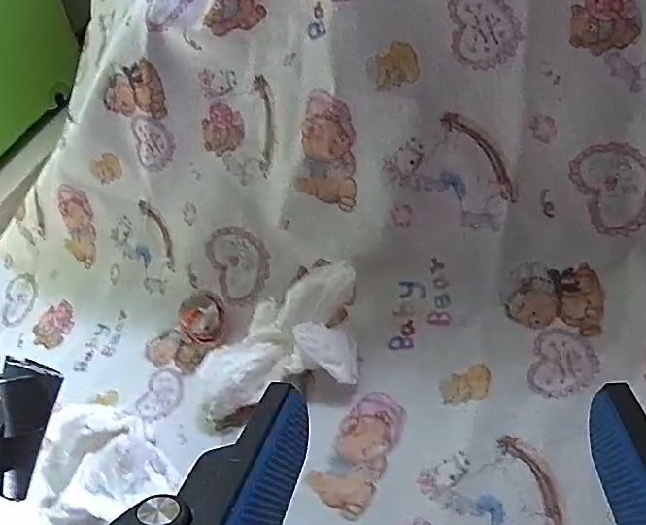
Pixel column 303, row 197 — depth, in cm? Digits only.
25.0
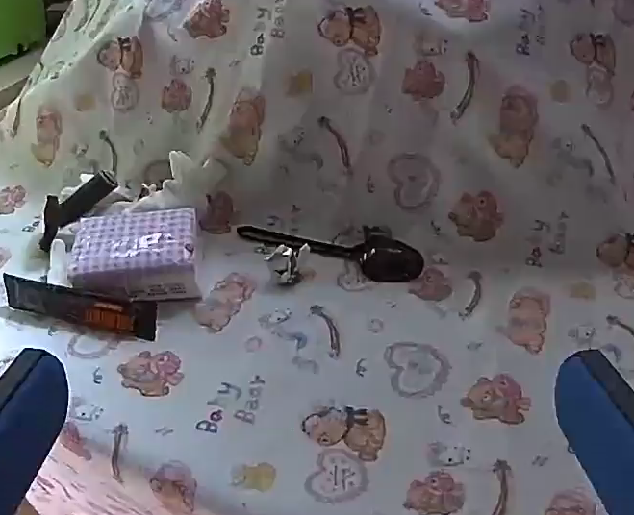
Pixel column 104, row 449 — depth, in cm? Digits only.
25.1
